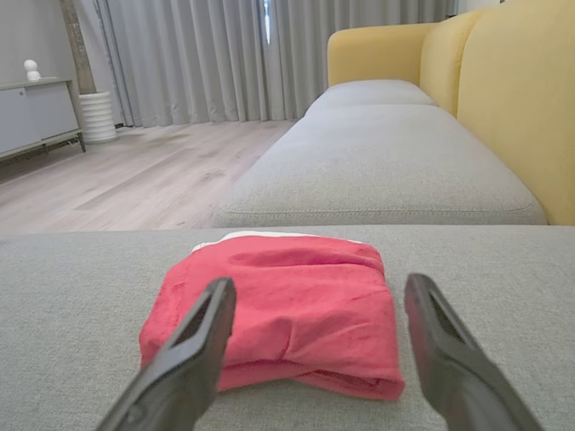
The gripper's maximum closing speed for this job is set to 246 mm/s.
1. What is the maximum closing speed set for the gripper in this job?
246 mm/s.
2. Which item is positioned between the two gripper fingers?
A folded red cloth item is between the two gripper fingers.
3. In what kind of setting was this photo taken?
The photo was taken indoors, in what appears to be a living room with a sofa.
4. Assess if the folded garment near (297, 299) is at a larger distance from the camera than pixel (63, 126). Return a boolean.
false
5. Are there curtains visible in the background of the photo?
Yes, there are.
